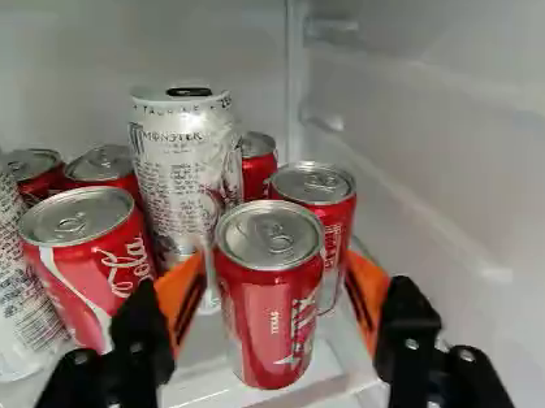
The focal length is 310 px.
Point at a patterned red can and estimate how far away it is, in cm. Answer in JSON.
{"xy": [267, 239], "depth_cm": 15.3}
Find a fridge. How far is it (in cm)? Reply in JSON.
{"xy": [458, 43], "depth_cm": 16.7}
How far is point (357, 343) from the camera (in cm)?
21.4
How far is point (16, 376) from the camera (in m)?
0.180
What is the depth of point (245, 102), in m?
0.368
